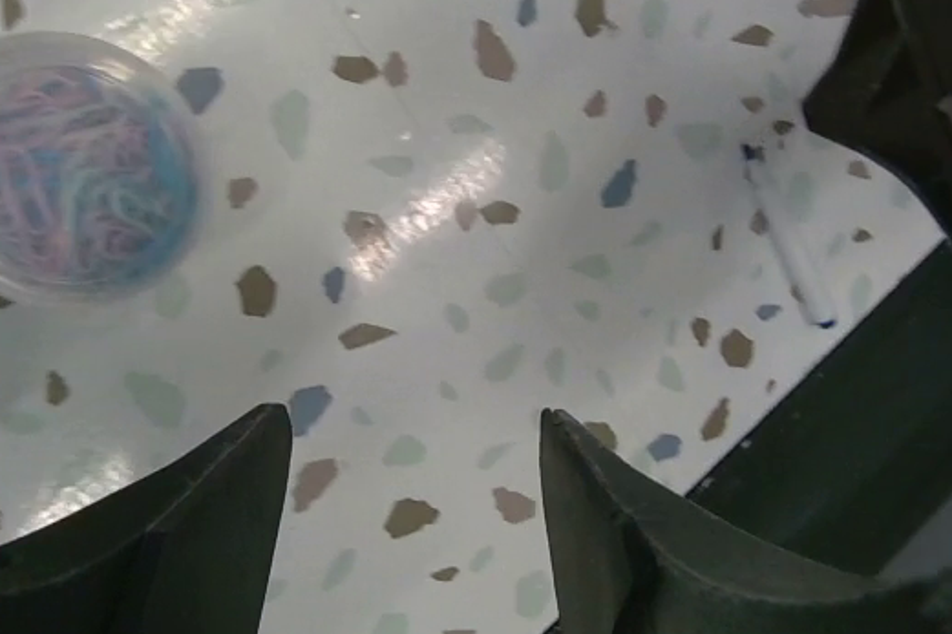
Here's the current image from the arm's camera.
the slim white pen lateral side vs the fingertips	right
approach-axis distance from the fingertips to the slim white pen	125 mm
